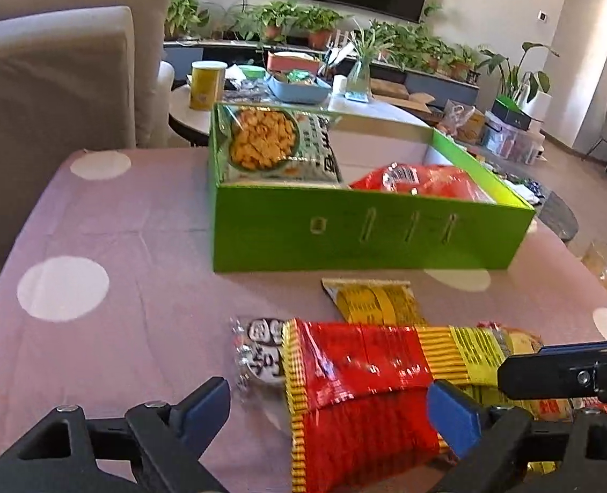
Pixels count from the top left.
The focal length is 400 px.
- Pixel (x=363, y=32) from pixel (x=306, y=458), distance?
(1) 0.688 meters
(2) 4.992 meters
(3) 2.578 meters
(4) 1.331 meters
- 3
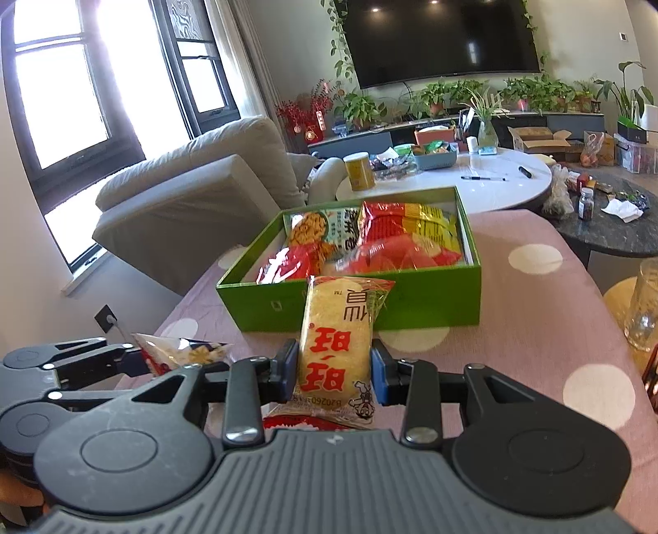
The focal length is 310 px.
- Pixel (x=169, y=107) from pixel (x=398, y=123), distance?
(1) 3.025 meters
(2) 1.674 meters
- 2
